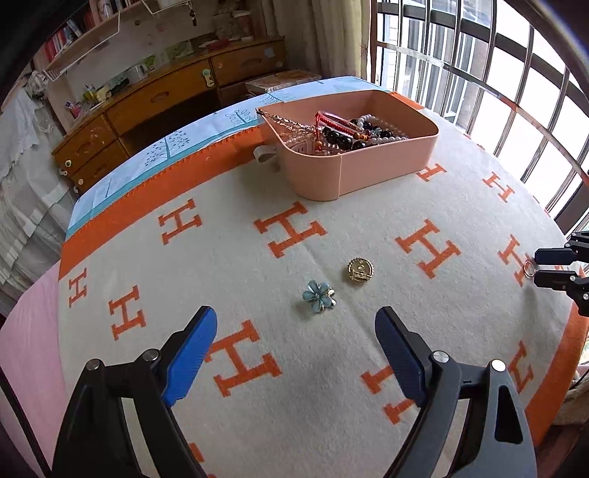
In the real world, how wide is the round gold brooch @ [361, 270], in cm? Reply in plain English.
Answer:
2.1 cm or so.
